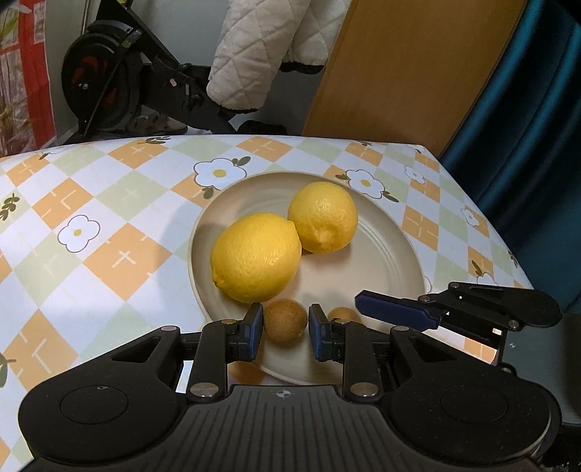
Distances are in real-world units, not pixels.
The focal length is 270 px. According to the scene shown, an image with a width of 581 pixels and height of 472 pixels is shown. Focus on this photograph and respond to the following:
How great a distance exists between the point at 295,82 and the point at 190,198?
0.982 m

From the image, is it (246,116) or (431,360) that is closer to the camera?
(431,360)

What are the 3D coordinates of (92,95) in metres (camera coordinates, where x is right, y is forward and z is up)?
(-0.777, 0.771, 0.612)

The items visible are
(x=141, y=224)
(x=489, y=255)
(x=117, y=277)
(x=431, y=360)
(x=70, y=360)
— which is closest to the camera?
(x=431, y=360)

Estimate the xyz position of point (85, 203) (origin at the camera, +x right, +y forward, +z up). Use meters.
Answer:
(-0.191, 0.209, 0.041)

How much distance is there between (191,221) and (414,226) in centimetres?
25.2

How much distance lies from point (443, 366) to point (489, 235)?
420 millimetres

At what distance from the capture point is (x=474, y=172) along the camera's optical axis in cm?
48.0

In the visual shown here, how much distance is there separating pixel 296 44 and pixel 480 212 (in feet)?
1.831

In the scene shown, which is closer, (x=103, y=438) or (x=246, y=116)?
(x=103, y=438)

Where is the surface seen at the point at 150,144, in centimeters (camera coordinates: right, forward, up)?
(-16.0, 28.3, 12.2)

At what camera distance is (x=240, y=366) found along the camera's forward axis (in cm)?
16.7

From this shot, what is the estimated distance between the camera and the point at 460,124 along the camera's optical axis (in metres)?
0.456

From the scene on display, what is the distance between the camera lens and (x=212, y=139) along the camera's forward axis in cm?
31.5

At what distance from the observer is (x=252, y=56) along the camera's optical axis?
516 mm

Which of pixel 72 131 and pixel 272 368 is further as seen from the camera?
pixel 72 131

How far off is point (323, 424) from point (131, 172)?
286mm

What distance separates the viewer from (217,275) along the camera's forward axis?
16.5cm

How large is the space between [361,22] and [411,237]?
1.296 ft

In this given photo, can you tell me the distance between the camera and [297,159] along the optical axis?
329 mm

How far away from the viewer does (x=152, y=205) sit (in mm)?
229

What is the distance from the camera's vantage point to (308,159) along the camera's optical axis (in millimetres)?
335

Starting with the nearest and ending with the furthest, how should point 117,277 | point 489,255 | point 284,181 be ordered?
point 117,277 < point 284,181 < point 489,255
